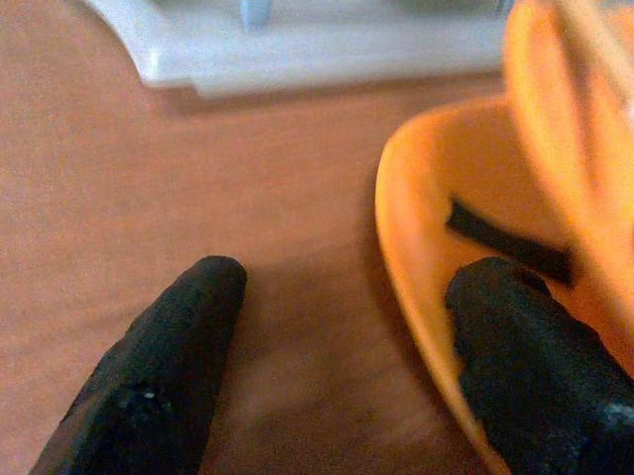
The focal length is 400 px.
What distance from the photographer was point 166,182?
0.13 meters

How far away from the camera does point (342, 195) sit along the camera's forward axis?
0.14 m

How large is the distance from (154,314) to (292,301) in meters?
0.04

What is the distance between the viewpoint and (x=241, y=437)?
0.09 m

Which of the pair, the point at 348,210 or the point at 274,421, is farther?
the point at 348,210

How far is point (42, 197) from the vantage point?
115mm

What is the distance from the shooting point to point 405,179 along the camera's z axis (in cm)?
12.1

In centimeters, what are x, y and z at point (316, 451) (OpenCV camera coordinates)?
(0.0, 4.8, 8.8)

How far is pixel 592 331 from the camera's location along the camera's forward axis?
2.56 inches

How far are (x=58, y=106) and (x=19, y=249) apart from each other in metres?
0.06

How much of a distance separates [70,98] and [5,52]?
3.9 cm

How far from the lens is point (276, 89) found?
163mm

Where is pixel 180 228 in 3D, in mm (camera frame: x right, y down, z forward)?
(-40, -2, 116)

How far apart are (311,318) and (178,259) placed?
1.56 inches

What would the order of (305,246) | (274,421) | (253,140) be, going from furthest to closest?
(253,140), (305,246), (274,421)

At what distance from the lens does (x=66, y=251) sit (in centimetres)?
10.5

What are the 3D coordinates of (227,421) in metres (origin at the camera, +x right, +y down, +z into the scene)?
(-0.020, 0.041, 0.088)

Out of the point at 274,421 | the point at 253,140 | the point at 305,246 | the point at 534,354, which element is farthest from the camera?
the point at 253,140

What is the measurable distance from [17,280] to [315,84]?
0.13m

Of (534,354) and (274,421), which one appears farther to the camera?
(274,421)

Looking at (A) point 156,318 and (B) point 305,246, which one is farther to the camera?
(B) point 305,246

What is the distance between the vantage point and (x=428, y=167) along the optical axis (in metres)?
0.13

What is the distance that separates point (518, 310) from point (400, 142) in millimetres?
70
